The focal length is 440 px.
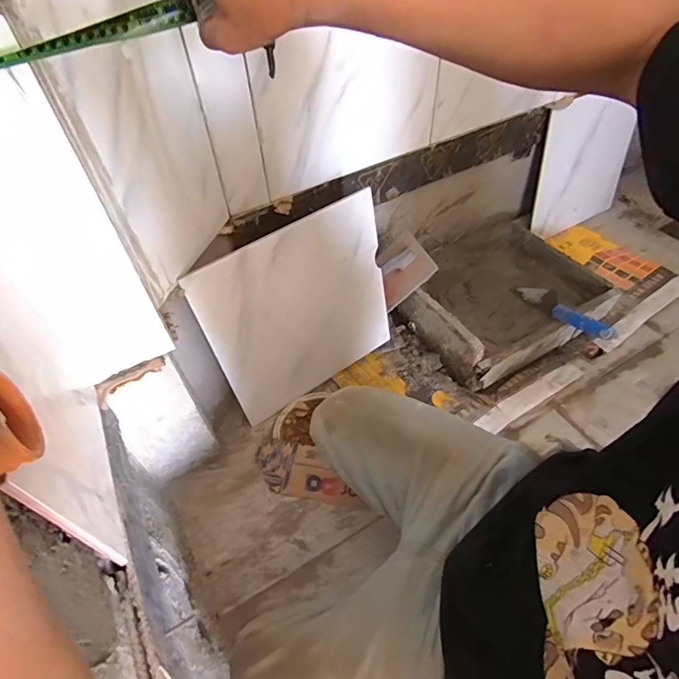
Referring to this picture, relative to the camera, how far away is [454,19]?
0.311 metres

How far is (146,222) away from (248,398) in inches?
17.10

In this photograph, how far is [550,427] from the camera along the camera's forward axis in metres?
0.932

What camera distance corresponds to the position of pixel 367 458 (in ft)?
2.145

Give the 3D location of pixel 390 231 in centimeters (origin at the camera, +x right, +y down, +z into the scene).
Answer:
(13.4, -28.8, 116.4)

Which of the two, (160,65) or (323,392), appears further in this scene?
(323,392)

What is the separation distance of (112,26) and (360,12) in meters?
0.214

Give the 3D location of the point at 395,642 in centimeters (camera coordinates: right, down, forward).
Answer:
(6.5, 35.4, 51.2)

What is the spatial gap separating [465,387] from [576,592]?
69.8 cm

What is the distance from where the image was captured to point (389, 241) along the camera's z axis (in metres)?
1.175

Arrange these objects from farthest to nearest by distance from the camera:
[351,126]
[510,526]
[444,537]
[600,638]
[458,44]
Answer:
[351,126] > [444,537] > [510,526] > [458,44] > [600,638]

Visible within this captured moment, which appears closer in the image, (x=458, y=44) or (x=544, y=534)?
(x=458, y=44)

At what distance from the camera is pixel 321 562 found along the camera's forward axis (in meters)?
0.801

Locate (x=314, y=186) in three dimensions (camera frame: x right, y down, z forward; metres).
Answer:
(-0.051, -0.315, 0.903)

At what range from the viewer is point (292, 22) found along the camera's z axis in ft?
1.098

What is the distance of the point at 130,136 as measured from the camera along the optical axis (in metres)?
0.558

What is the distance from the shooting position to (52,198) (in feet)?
1.400

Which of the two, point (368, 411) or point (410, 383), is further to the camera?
point (410, 383)

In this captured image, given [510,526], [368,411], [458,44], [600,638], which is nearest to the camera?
[600,638]

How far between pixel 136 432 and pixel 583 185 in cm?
138.8

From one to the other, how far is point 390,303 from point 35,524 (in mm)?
823

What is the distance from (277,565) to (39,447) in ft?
1.986

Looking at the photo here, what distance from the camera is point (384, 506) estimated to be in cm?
63.3
